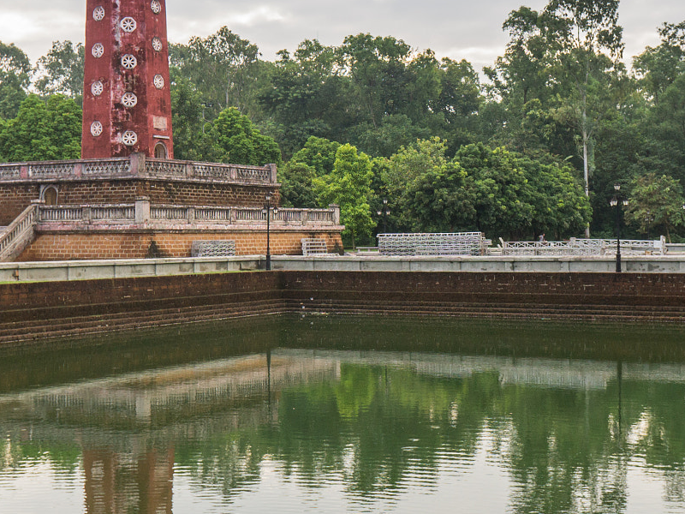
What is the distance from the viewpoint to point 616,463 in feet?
49.0

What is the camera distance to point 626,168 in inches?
2753

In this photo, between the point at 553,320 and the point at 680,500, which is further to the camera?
the point at 553,320

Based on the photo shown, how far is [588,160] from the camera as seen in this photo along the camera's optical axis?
6913 centimetres

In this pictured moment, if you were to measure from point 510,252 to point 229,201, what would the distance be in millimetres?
11735

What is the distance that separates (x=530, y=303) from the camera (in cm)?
3590

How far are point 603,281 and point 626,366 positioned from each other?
993cm

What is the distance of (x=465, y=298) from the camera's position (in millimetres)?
37043

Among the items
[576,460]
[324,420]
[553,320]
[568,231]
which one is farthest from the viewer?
[568,231]

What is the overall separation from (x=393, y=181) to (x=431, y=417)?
3892 cm

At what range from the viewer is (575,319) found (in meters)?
34.8

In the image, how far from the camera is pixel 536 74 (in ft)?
243

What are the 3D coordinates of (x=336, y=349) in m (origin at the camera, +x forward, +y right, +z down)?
(30.37, -0.14, 2.56)

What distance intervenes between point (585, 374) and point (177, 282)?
610 inches

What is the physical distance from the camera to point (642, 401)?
20.4 meters

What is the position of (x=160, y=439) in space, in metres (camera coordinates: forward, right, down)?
(17.43, -2.81, 2.85)

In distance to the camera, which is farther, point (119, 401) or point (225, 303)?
point (225, 303)

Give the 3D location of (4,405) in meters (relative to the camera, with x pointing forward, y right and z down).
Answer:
(20.95, -6.22, 2.75)

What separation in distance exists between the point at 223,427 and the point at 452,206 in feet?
119

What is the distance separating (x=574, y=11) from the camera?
7282 centimetres

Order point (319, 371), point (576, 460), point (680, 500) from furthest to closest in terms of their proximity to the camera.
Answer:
point (319, 371) → point (576, 460) → point (680, 500)

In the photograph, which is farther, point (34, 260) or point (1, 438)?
point (34, 260)

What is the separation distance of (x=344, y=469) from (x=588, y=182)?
5710cm
